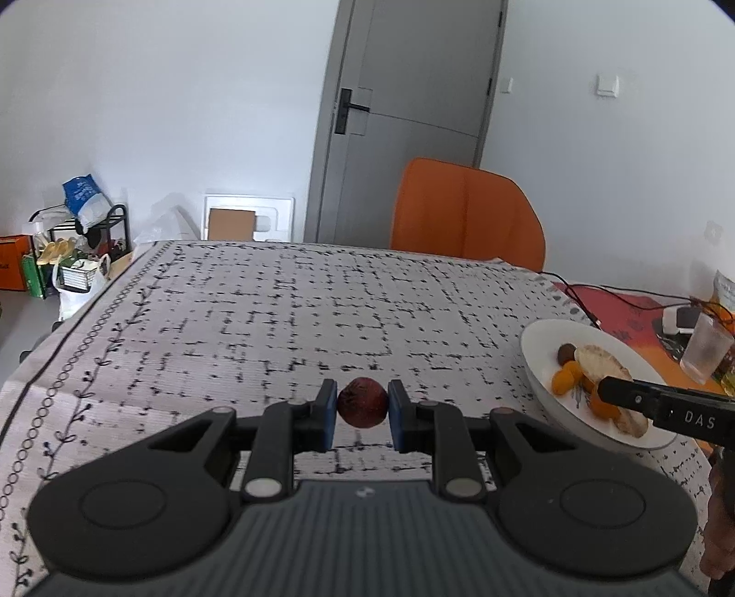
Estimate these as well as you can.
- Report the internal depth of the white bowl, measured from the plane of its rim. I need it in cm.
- Approximately 3.4 cm
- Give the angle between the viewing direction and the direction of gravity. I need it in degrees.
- Approximately 62°
